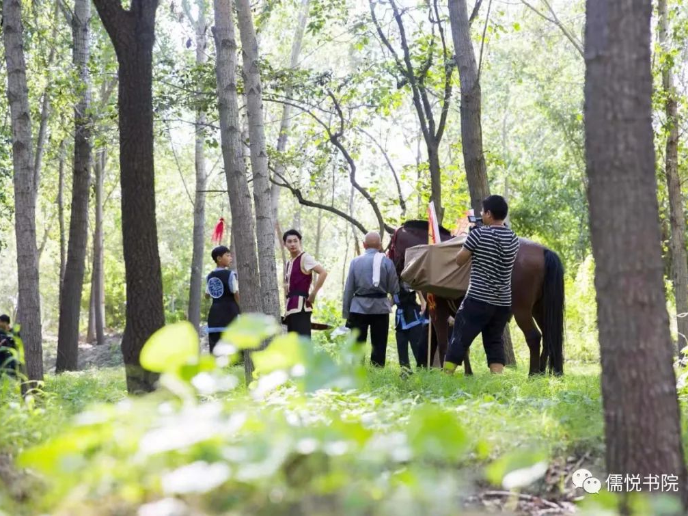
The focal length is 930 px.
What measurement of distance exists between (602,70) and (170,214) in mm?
52404

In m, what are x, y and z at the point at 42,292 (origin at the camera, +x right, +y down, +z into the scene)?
(-18.55, 2.10, 56.74)

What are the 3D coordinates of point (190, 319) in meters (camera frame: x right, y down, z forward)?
(-3.78, 1.52, 22.85)

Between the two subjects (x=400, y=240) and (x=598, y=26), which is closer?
(x=598, y=26)

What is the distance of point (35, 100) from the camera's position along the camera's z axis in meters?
23.7

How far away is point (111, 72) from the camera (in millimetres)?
16877

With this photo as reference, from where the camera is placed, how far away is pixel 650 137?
3.96 metres

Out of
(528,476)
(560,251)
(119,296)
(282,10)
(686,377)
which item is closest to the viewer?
(528,476)

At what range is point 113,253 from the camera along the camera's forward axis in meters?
51.5

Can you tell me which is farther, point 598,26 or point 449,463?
point 449,463

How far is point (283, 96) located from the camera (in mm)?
15748

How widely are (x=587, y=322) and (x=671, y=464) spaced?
64.4 feet

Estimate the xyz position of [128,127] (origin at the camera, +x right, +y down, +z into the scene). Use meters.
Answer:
(-1.53, -0.93, 6.57)

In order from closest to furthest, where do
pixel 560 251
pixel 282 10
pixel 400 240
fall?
pixel 400 240, pixel 282 10, pixel 560 251

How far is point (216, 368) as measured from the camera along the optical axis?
9.25 ft

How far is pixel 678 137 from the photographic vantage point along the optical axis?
1522cm

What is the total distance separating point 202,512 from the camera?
2.46 metres

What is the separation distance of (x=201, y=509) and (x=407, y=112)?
43.5 m

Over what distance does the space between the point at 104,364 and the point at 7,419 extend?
19.6 meters

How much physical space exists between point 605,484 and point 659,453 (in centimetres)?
53

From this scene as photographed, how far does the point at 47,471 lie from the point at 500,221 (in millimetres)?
6937

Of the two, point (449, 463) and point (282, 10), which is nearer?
point (449, 463)

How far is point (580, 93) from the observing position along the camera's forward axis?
129 feet
